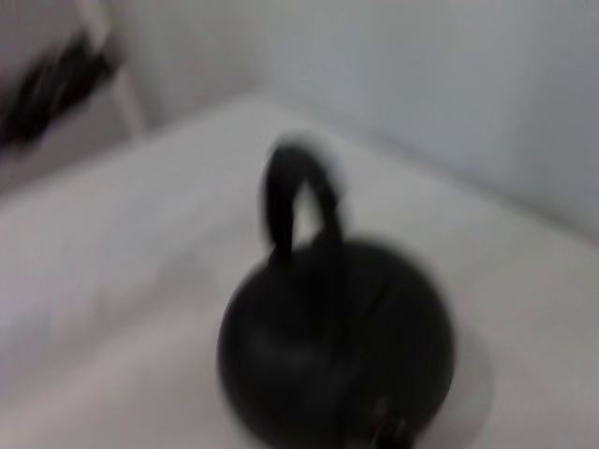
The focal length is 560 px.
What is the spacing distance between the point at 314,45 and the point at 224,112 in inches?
6.43

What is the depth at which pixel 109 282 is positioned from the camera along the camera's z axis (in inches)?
17.85

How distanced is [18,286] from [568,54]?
450 millimetres

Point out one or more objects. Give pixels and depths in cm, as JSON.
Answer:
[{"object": "teapot", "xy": [337, 346], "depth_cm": 24.9}]

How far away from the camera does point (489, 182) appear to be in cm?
45.0

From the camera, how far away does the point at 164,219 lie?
514 mm

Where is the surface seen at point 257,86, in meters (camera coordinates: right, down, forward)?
(-0.061, -0.176, 0.718)

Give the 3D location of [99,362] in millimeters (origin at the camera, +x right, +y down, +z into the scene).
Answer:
(-139, 92, 384)

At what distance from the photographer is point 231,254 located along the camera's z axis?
44.5 centimetres

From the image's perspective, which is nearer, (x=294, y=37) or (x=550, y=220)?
(x=550, y=220)

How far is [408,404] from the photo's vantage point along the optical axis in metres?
0.25

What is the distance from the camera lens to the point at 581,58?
34.5 centimetres

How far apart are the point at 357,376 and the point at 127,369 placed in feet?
0.62

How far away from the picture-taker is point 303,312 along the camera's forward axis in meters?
0.26

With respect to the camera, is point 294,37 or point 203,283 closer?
point 203,283

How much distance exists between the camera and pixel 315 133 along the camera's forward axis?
583mm

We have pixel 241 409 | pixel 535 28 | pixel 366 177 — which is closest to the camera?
pixel 241 409

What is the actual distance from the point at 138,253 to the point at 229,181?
0.373ft
